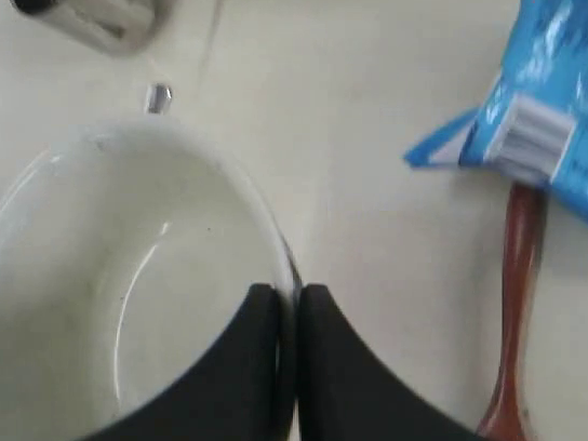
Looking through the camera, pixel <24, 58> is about 0.443 meters away.
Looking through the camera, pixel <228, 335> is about 0.092 meters away.
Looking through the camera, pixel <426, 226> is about 0.294 meters away.
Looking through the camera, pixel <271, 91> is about 0.343 meters away.
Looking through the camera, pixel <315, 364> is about 0.084 meters away.
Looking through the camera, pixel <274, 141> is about 0.338 meters away.
